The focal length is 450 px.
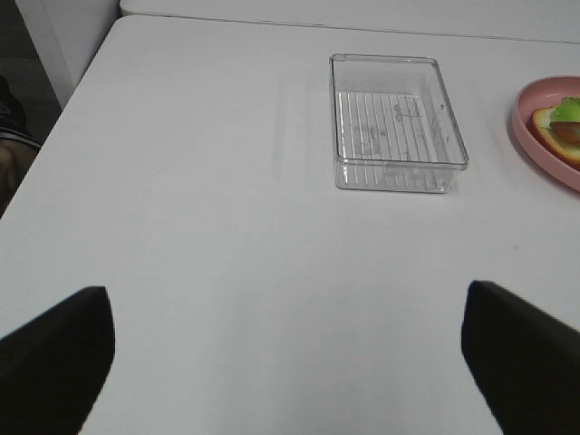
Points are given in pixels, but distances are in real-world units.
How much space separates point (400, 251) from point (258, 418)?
0.650 ft

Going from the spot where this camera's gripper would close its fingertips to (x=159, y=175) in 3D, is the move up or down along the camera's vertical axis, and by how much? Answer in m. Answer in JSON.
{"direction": "up", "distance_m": 0.055}

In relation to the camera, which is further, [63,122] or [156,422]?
[63,122]

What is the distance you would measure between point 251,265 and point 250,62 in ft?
1.085

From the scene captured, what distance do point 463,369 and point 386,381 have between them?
64 millimetres

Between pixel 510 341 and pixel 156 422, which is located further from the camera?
pixel 156 422

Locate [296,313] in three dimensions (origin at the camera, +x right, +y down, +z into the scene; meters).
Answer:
(0.007, 0.099, 0.382)

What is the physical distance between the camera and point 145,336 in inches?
14.29

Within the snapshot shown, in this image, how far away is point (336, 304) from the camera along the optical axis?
39.0cm

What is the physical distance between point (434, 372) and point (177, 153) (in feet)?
1.105

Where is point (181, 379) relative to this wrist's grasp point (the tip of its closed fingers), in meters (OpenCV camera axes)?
(-0.081, 0.107, 0.222)

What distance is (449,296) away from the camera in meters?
0.402

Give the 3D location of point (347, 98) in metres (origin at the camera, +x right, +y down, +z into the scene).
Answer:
(0.077, -0.130, 0.584)

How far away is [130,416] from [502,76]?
1.999 feet

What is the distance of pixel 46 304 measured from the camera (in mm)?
376

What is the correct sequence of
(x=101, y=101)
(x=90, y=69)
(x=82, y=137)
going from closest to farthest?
(x=82, y=137) → (x=101, y=101) → (x=90, y=69)

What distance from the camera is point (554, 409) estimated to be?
0.085 meters

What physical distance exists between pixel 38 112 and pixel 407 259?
4.167 ft

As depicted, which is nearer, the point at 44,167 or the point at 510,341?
the point at 510,341

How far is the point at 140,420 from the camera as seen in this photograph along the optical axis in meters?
0.323

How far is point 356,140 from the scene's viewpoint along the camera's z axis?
0.533 meters

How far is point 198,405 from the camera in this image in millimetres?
331

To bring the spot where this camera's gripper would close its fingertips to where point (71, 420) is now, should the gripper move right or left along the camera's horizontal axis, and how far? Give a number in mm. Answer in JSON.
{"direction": "left", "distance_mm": 48}

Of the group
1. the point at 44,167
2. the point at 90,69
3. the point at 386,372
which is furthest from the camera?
the point at 90,69

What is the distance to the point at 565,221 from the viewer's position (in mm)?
466

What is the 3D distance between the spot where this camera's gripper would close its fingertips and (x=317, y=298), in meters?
0.279

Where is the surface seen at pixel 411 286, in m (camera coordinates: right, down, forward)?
(0.112, 0.081, 0.406)
